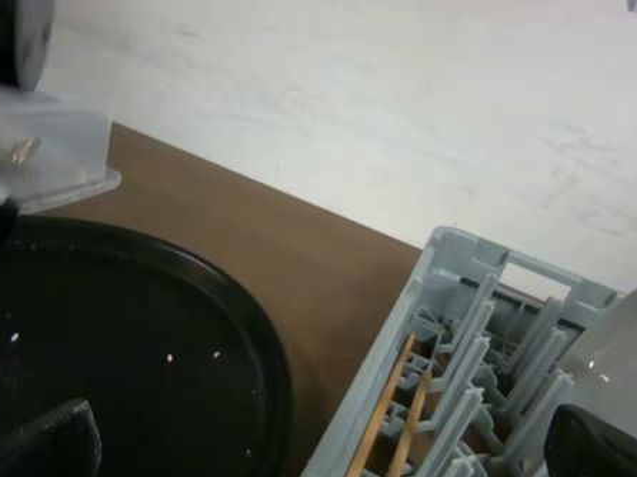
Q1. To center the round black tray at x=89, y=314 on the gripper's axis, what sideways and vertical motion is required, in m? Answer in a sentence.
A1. To center the round black tray at x=89, y=314 on the tool axis, the gripper moves 0.177 metres to the left and 0.119 metres down.

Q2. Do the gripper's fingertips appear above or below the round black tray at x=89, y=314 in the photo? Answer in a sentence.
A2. The gripper's fingertips appear below the round black tray at x=89, y=314 in the photo.

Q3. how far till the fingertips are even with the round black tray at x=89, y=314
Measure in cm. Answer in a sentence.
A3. Only counting the approach direction, the round black tray at x=89, y=314 is forward of the fingertip plane by 23.2 centimetres.

